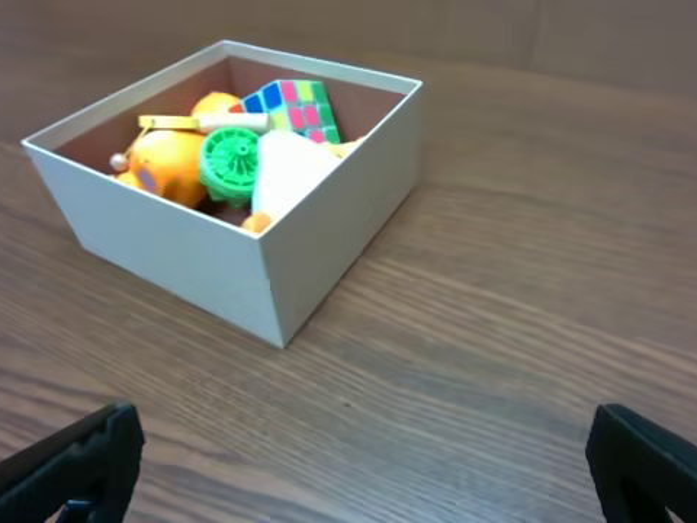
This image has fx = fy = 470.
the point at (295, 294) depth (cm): 27.2
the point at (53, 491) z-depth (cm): 7.2
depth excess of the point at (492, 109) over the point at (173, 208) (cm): 25.9
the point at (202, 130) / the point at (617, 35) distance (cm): 44.6
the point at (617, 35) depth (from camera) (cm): 49.3
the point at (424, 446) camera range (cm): 24.2
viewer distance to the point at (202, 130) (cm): 34.6
